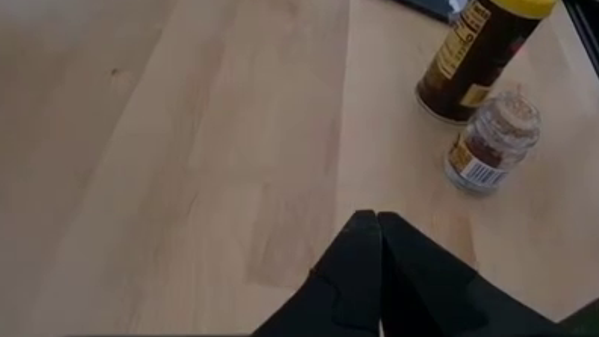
What's the depth to pixel (508,67) (millimeters)?
Answer:
405 millimetres.
Please report how much more distance separates the camera from pixel (431,185) than from pixel (386,265). Answer in millimeters.
Answer:
219 millimetres.
Q: distance between pixel (212,330) and pixel (26,163) (millimeters)?
Answer:
125 millimetres.
Using depth, how far is pixel (5,225) from pixel (518,80) (millimeters)?
Answer:
370 millimetres.
Which is at a greater distance from the camera, pixel (212,330) or pixel (518,80)?
Answer:
Pixel (518,80).
What's the distance from my viewpoint to pixel (5,225) (millimeters)?
Answer:
230 millimetres.
Pixel (26,163) is how far from the camera (millimeters)?
Answer:
251 millimetres.
